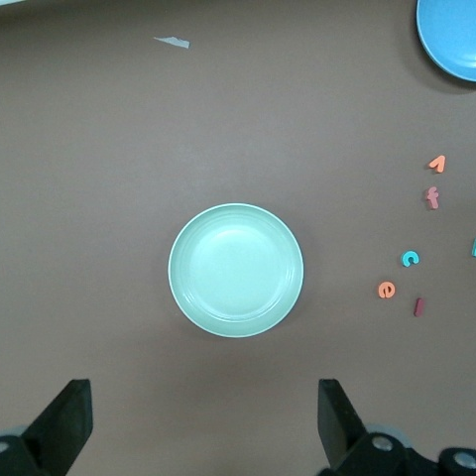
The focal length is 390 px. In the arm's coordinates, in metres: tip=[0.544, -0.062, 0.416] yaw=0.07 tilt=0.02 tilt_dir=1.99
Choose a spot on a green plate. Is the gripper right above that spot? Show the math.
Green plate: pixel (237, 267)
Where the gripper would land: (225, 263)
Gap right in the picture ≈ 0.018 m
Gap up in the picture ≈ -0.005 m
Picture right, in the arm's axes = (cos(yaw), sin(yaw)) = (cos(0.07), sin(0.07)) = (0.998, 0.070)
Picture up, in the arm's axes = (-sin(yaw), cos(yaw)) = (-0.070, 0.998)
Move = gap right × picture right + gap up × picture up = 0.018 × (0.998, 0.070) + (-0.005) × (-0.070, 0.998) = (0.018, -0.004) m
New position = tip + move = (0.544, -0.062) + (0.018, -0.004) = (0.562, -0.066) m
Length of the move = √(0.018² + (-0.004)²) = 0.018 m
Lined up (within 0.02 m)? 0.018 < 0.02, so yes
